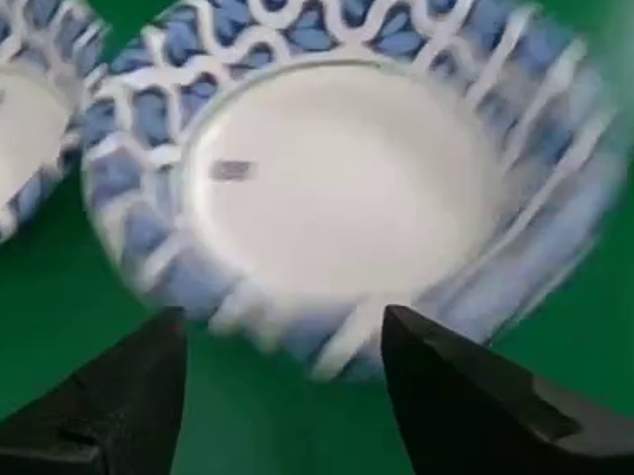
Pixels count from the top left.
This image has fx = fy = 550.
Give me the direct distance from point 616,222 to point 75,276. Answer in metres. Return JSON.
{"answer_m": 0.230}
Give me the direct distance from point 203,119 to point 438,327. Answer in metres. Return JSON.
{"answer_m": 0.153}
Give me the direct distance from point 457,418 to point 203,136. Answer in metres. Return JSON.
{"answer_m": 0.167}
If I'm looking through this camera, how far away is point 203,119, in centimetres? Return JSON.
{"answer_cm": 22.1}
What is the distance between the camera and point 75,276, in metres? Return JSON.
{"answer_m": 0.234}
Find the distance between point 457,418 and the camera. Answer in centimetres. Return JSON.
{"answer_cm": 8.2}
